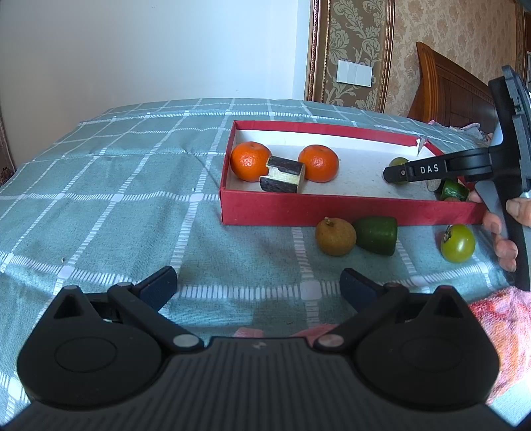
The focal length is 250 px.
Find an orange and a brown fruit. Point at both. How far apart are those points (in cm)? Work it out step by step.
Orange: at (249, 157), depth ≈ 23.6 cm
Brown fruit: at (334, 234), depth ≈ 16.8 cm
Gap in the image plane ≈ 9.2 cm
Depth gap = 23.6 − 16.8 = 6.8 cm
Distance = √(gap in the image plane² + depth gap²) = √(9.2² + 6.8²) = 11.4 cm
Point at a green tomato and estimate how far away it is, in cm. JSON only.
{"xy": [458, 244], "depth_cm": 15.6}
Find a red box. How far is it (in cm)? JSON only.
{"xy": [360, 166], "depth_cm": 30.3}
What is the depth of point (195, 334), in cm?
12.4
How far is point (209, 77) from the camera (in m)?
0.771
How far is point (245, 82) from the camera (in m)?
0.816
